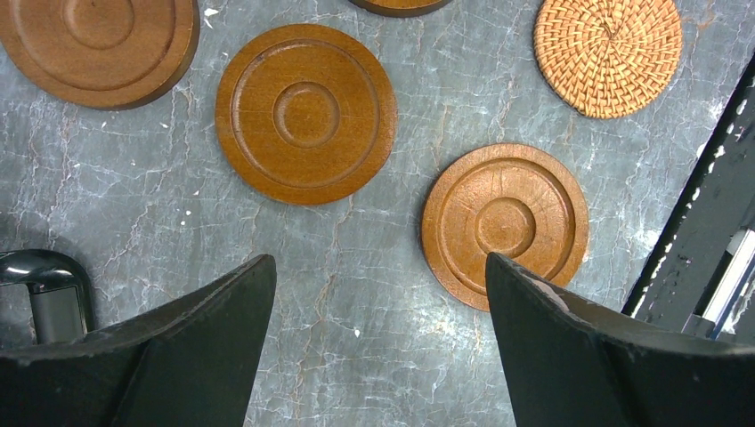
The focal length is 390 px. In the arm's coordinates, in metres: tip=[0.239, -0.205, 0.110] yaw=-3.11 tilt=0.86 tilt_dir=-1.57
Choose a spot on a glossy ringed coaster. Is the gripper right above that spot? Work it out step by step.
Glossy ringed coaster: at (504, 206)
Going straight down, the gripper lands at: (375, 239)
Error right in the image ~ 0.084 m
Error up in the image ~ 0.020 m
Image right, in the arm's axes = (cos(yaw), sin(yaw)) = (cos(-3.11), sin(-3.11)) = (-1.000, -0.032)
Image up, in the arm's axes = (-sin(yaw), cos(yaw)) = (0.032, -1.000)
Move = error right * image right + error up * image up = 0.084 * (-1.000, -0.032) + 0.020 * (0.032, -1.000) = (-0.083, -0.023) m
Goal = tip + move = (0.239, -0.205) + (-0.083, -0.023) = (0.156, -0.228) m
Length of the move = sqrt((-0.083)**2 + (-0.023)**2) = 0.086 m
Lined up (within 0.02 m)? 0.086 >= 0.02, so no
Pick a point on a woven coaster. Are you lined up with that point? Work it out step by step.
Woven coaster: at (606, 40)
Going straight down, the gripper lands at: (375, 239)
Error right in the image ~ 0.151 m
Error up in the image ~ 0.127 m
Image right, in the arm's axes = (cos(yaw), sin(yaw)) = (cos(-3.11), sin(-3.11)) = (-1.000, -0.032)
Image up, in the arm's axes = (-sin(yaw), cos(yaw)) = (0.032, -1.000)
Move = error right * image right + error up * image up = 0.151 * (-1.000, -0.032) + 0.127 * (0.032, -1.000) = (-0.147, -0.132) m
Goal = tip + move = (0.239, -0.205) + (-0.147, -0.132) = (0.092, -0.337) m
Length of the move = sqrt((-0.147)**2 + (-0.132)**2) = 0.198 m
Lined up (within 0.02 m)? 0.198 >= 0.02, so no
